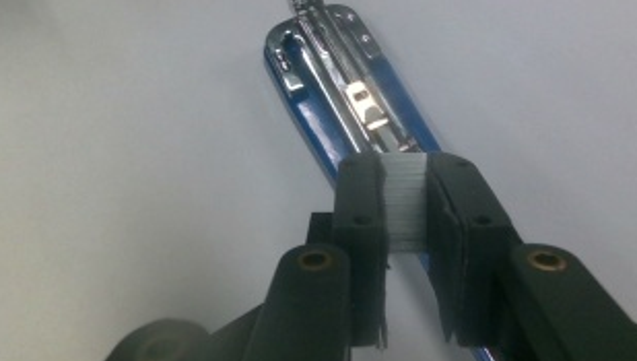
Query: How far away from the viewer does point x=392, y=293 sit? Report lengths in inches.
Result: That's 7.4 in.
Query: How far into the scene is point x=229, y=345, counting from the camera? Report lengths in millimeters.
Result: Roughly 64 mm from the viewpoint.
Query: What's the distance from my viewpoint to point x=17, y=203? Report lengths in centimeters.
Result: Somewhere near 23.6 cm.
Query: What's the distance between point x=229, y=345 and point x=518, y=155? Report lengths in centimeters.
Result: Around 17.9 cm, point to point.
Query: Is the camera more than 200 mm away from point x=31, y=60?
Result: yes
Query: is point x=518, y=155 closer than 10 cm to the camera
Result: no
